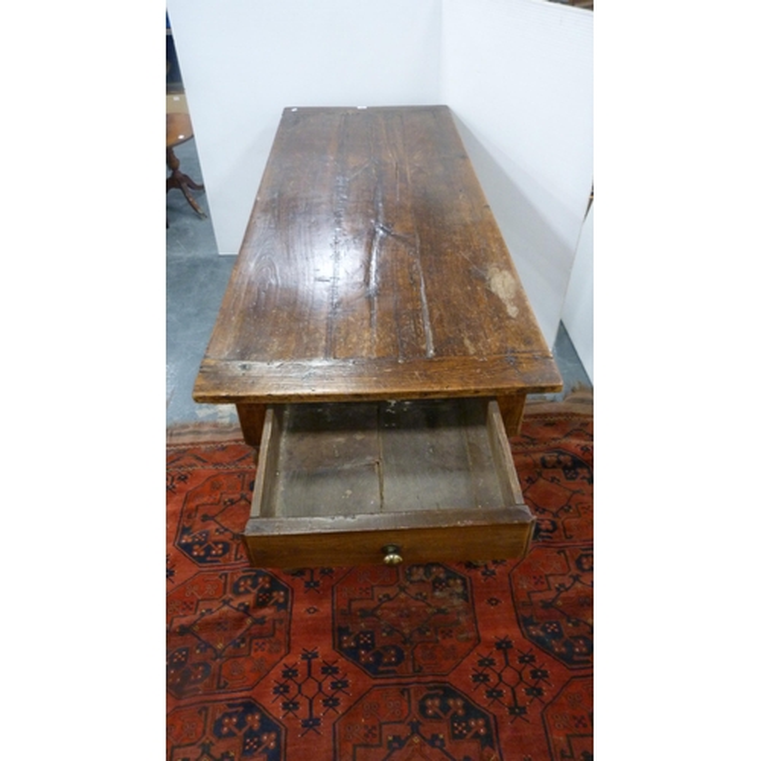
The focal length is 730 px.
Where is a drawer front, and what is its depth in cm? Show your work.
Position in the image: (388, 539)
Edge pixels: (248, 545), (531, 530)
Size in the image = sqrt((531 - 248)**2 + (545 - 530)**2) = 283 px
Actual size ~ 49.1 cm
Distance = focal length * actual size / size in the image = 730 * 49.1 / 283 = 126.7 cm
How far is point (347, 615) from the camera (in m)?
1.749
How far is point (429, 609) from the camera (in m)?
1.758
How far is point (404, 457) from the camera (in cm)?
154.6
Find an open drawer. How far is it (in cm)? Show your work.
Position in the image: (384, 484)
Edge pixels: (256, 490), (518, 481)
Size in the image = sqrt((518 - 256)**2 + (490 - 481)**2) = 262 px
Actual size ~ 53.0 cm
Distance = focal length * actual size / size in the image = 730 * 53.0 / 262 = 147.7 cm
